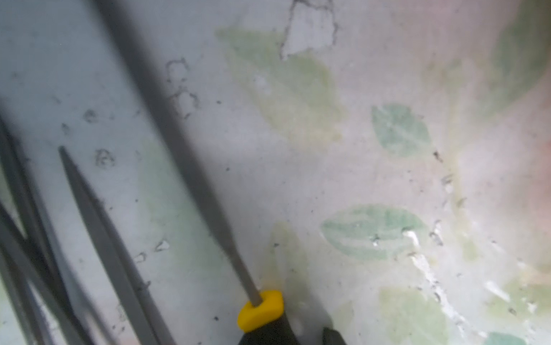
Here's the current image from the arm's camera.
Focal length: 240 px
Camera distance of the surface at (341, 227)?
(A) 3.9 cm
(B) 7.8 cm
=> (B)
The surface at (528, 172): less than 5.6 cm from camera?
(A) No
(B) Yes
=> (A)
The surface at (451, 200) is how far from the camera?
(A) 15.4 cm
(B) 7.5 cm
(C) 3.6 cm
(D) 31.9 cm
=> (B)
